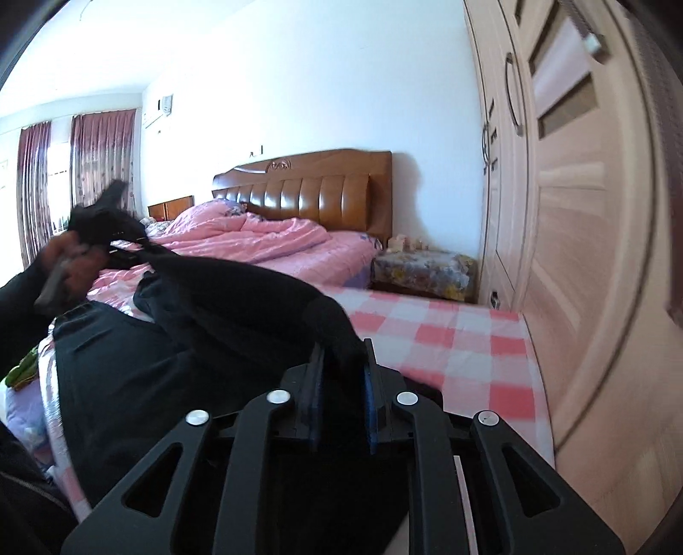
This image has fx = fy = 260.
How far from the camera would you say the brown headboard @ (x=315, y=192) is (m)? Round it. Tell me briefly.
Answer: Roughly 1.8 m.
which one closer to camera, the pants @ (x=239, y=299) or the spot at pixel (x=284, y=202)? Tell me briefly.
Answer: the pants @ (x=239, y=299)
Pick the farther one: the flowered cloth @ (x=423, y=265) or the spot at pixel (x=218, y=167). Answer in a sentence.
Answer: The spot at pixel (x=218, y=167) is further.
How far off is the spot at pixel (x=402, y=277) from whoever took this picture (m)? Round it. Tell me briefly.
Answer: About 1.5 m.
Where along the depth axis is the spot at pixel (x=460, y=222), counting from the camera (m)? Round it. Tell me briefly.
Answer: Roughly 1.6 m.
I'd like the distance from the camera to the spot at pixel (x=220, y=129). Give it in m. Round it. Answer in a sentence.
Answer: It's roughly 2.2 m from the lens.
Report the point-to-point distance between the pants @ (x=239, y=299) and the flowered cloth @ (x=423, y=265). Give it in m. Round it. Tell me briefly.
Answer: Just about 1.4 m.
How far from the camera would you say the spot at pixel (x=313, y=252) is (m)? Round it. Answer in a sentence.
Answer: I'd estimate 1.3 m.
